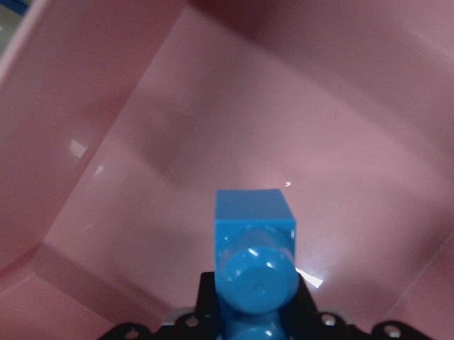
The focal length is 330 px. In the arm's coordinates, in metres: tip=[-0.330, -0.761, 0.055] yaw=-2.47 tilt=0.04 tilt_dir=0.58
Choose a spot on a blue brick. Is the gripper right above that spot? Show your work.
Blue brick: pixel (253, 241)
Going straight down, the gripper lands at: (254, 289)
Offset right in the picture ~ 0.000 m
Offset up in the picture ~ 0.033 m
Picture right, in the arm's axes = (cos(yaw), sin(yaw)) = (cos(-2.47), sin(-2.47)) = (-0.783, -0.622)
Picture up, in the arm's axes = (-sin(yaw), cos(yaw)) = (0.622, -0.783)
Move = offset right * picture right + offset up * picture up = 0.000 * (-0.783, -0.622) + 0.033 * (0.622, -0.783) = (0.021, -0.026) m
Target = tip + move = (-0.330, -0.761) + (0.021, -0.026) = (-0.309, -0.787) m
Distance to move = sqrt(0.021**2 + (-0.026)**2) = 0.033 m
Lined up (within 0.02 m)? 0.033 >= 0.02, so no
